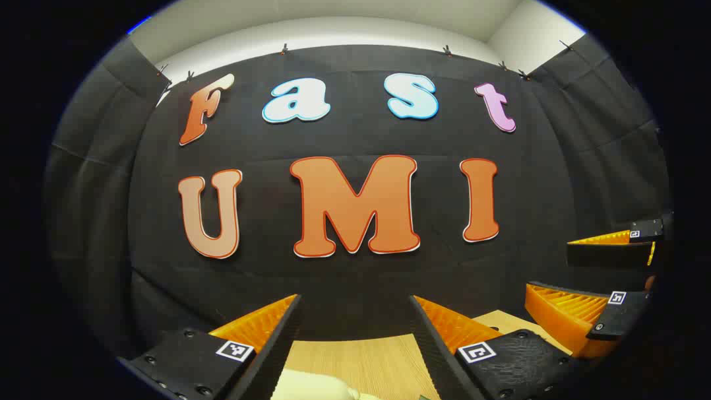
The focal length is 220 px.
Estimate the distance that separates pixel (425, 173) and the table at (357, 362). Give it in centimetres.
76
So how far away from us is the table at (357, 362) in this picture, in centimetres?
52
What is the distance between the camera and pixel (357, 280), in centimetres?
59
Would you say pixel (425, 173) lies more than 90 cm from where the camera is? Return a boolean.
False
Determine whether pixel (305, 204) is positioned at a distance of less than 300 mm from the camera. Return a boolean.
False
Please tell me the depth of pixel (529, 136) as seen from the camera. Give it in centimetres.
66
